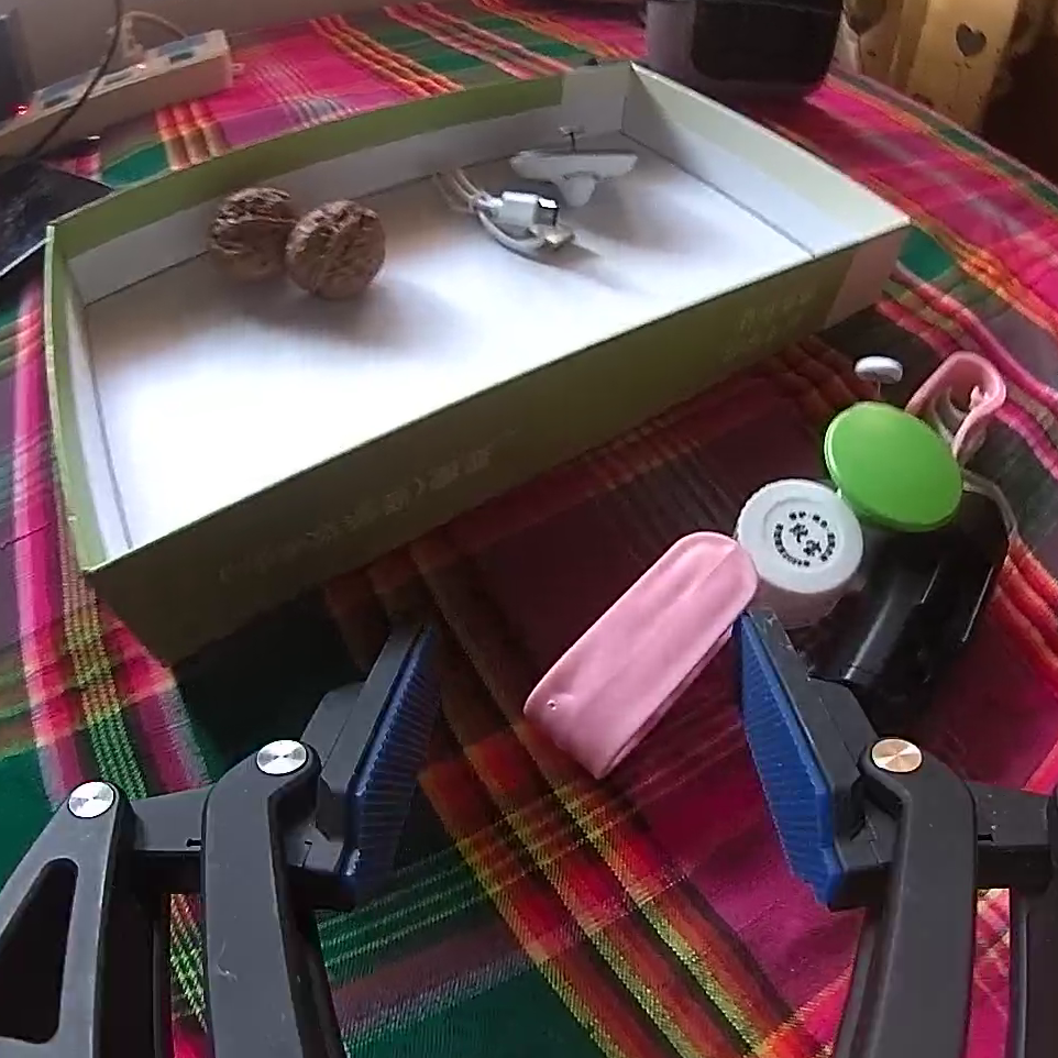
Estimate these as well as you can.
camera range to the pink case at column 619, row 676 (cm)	11
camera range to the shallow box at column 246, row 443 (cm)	15
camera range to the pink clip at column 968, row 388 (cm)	18
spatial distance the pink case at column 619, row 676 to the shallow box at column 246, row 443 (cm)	11
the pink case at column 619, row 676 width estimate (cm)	2
